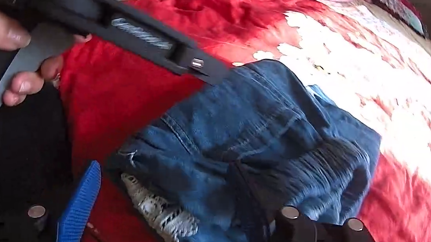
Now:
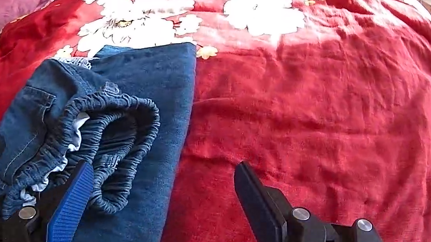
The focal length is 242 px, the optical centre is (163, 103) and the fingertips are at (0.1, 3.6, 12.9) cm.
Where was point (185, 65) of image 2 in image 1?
[376, 154]
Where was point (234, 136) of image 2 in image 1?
[380, 225]
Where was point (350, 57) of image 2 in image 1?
out of view
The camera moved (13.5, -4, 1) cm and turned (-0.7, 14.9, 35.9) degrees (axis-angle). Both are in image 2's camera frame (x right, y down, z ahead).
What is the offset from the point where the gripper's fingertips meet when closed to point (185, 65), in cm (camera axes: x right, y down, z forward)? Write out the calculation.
In image 1: (376, 154)
Lens distortion: too large to triangulate
Estimated depth ≈ 20.8 cm
Right of the camera = (x - centre x) × depth / focal length = (185 - 163) × 20.8 / 242 = 1.9 cm
Down from the camera = (y - centre y) × depth / focal length = (65 - 103) × 20.8 / 242 = -3.3 cm
Offset = (right, down, depth) - fingertips = (1.9, -3.3, 20.8) - (0.1, 3.6, 12.9) = (1.8, -6.9, 7.9) cm
Between the fingers? no
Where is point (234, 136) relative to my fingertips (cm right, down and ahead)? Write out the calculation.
In image 1: (380, 225)
Lens distortion: too large to triangulate
Estimated depth ≈ 17.3 cm
Right of the camera ≈ 5.3 cm
Down from the camera ≈ 2.5 cm
Offset = (right, down, depth) - fingertips = (5.3, 2.5, 17.3) - (0.1, 3.6, 12.9) = (5.2, -1.1, 4.4) cm
Between the fingers? no
